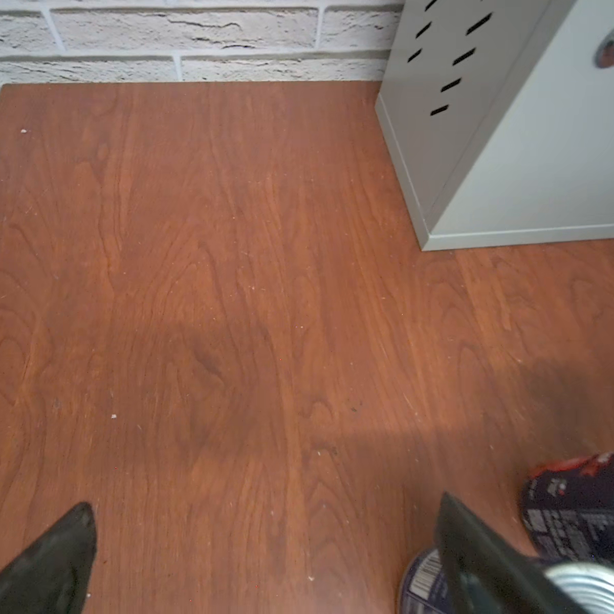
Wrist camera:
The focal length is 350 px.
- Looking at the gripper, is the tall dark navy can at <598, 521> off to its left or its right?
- Right.
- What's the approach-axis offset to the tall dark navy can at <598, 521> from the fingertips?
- Around 6.2 centimetres.
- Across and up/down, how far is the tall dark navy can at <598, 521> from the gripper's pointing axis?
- 18.8 centimetres right, 9.3 centimetres down.
